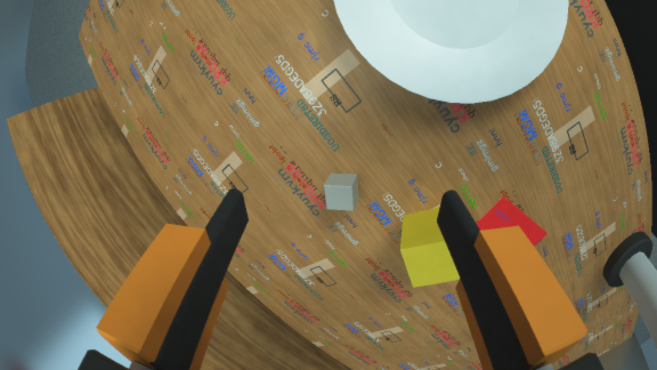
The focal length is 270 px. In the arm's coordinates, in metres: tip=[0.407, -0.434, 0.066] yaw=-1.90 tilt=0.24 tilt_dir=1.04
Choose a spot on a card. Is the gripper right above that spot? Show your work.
Card: at (510, 217)
Going straight down, the gripper lands at: (374, 135)
Offset right in the image ≈ 0.147 m
Offset up in the image ≈ -0.071 m
Image right, in the arm's axes = (cos(yaw), sin(yaw)) = (cos(-1.90), sin(-1.90)) = (-0.323, -0.946)
Image up, in the arm's axes = (-sin(yaw), cos(yaw)) = (0.946, -0.323)
Move = offset right × image right + offset up × image up = 0.147 × (-0.323, -0.946) + (-0.071) × (0.946, -0.323) = (-0.115, -0.116) m
New position = tip + move = (0.407, -0.434) + (-0.115, -0.116) = (0.292, -0.550) m
Length of the move = √((-0.115)² + (-0.116)²) = 0.163 m
Lined up (within 0.02 m)? 0.163 ≥ 0.02, so no
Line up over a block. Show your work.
Block: at (426, 249)
Going straight down, the gripper lands at: (374, 135)
Offset right in the image ≈ 0.055 m
Offset up in the image ≈ -0.076 m
Image right, in the arm's axes = (cos(yaw), sin(yaw)) = (cos(-1.90), sin(-1.90)) = (-0.323, -0.946)
Image up, in the arm's axes = (-sin(yaw), cos(yaw)) = (0.946, -0.323)
Move = offset right × image right + offset up × image up = 0.055 × (-0.323, -0.946) + (-0.076) × (0.946, -0.323) = (-0.090, -0.027) m
New position = tip + move = (0.407, -0.434) + (-0.090, -0.027) = (0.317, -0.461) m
Length of the move = √((-0.090)² + (-0.027)²) = 0.094 m
Already lined up (within 0.02 m)? 0.094 ≥ 0.02, so no
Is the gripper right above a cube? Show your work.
Cube: at (341, 192)
Going straight down, the gripper lands at: (374, 135)
Offset right in the image ≈ -0.023 m
Offset up in the image ≈ -0.046 m
Image right, in the arm's axes = (cos(yaw), sin(yaw)) = (cos(-1.90), sin(-1.90)) = (-0.323, -0.946)
Image up, in the arm's axes = (-sin(yaw), cos(yaw)) = (0.946, -0.323)
Move = offset right × image right + offset up × image up = -0.023 × (-0.323, -0.946) + (-0.046) × (0.946, -0.323) = (-0.036, 0.037) m
New position = tip + move = (0.407, -0.434) + (-0.036, 0.037) = (0.371, -0.397) m
Length of the move = √((-0.036)² + 0.037²) = 0.052 m
Lined up (within 0.02 m)? 0.052 ≥ 0.02, so no
